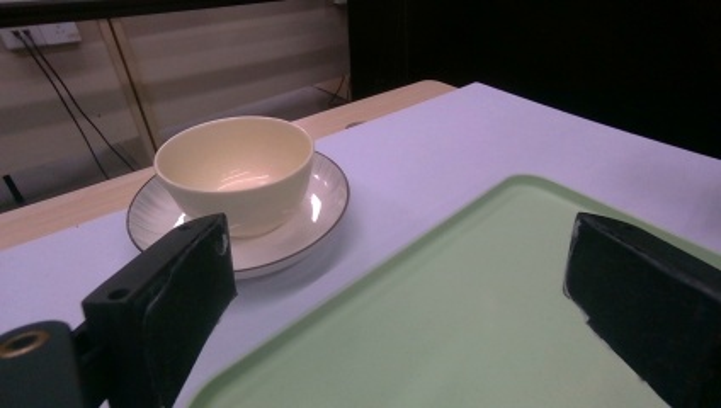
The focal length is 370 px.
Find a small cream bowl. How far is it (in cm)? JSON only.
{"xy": [233, 165], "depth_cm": 34.9}
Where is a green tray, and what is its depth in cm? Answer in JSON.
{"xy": [456, 330], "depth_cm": 24.7}
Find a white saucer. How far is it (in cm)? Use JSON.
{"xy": [266, 252], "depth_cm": 29.4}
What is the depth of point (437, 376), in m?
0.22
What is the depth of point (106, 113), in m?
1.23
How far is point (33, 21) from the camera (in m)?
0.73
